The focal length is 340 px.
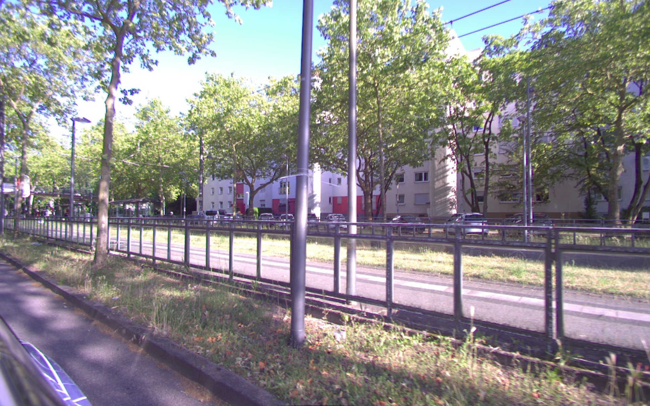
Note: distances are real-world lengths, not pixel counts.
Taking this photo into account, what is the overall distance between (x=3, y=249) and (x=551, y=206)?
42167mm

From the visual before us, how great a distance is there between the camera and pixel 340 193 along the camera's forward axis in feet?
164

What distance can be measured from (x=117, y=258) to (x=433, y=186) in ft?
115

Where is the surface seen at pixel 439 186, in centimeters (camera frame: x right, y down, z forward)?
(1338, -169, 3767)

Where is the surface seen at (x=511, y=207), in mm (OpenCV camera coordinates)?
(21124, 663, 37212)

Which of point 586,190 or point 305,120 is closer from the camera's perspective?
point 305,120

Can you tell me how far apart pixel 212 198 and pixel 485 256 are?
62263 mm

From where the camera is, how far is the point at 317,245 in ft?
49.0

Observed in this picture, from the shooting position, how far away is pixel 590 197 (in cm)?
3182

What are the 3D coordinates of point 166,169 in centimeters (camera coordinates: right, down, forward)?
(-2269, -466, 4987)

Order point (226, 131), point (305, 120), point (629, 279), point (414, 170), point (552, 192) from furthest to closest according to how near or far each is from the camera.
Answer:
point (414, 170) > point (552, 192) > point (226, 131) > point (629, 279) > point (305, 120)

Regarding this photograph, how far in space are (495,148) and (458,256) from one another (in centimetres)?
3255

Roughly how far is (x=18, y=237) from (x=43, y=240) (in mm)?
3042

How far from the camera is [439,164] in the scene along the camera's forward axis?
37.7m

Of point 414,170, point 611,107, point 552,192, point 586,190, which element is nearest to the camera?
point 611,107

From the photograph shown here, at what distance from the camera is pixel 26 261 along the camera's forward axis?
902 cm

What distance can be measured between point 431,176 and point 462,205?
5.61 m

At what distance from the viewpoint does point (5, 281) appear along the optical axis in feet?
23.7

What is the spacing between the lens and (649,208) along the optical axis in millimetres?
28865

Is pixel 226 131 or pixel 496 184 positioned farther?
pixel 496 184

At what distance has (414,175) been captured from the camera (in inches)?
1722

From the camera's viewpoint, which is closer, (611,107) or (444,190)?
(611,107)

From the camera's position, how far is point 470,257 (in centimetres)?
1053
